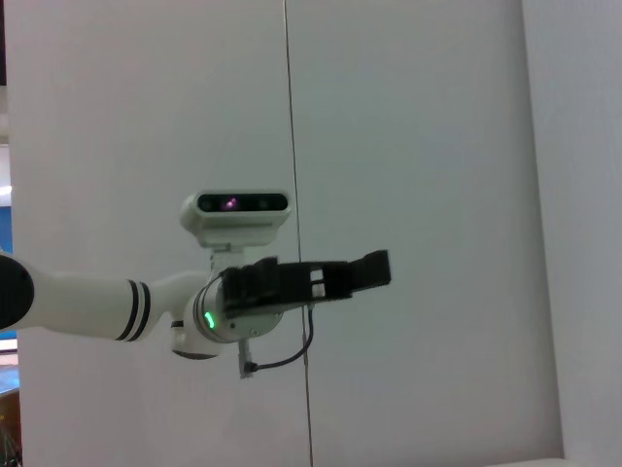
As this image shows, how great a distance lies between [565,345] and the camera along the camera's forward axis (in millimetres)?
835

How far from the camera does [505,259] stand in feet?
2.870

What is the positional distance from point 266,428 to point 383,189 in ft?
1.241

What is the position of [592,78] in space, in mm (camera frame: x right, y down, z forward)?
(341, -195, 738)

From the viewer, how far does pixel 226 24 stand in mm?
825

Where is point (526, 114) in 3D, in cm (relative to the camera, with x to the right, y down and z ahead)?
(30.9, -17.9, 87.9)

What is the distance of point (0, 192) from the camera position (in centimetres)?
208.0

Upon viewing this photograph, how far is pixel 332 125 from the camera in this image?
2.767 ft

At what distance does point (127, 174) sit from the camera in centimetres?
80.9

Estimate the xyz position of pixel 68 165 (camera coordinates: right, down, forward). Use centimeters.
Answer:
(-33.5, -9.3, 80.0)

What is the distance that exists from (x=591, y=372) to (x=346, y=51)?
21.65 inches

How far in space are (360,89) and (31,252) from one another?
502 mm

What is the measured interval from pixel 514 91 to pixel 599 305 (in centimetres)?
33.1

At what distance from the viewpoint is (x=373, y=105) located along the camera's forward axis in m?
0.851

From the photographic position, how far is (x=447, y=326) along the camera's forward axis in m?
0.864

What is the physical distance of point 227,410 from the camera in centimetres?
82.6

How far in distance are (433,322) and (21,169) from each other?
0.608 meters

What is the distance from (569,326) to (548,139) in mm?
262
